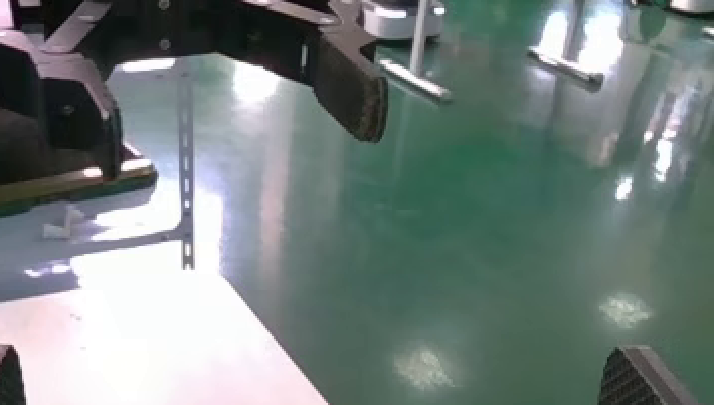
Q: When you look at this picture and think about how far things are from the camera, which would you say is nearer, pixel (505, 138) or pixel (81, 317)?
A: pixel (81, 317)
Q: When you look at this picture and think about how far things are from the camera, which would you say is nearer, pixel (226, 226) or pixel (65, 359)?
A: pixel (65, 359)
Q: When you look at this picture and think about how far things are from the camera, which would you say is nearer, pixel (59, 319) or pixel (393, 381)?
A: pixel (59, 319)
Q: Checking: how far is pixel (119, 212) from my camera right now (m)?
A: 2.01
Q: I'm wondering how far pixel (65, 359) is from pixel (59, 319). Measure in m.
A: 0.09
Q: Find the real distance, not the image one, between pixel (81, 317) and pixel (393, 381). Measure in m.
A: 1.15
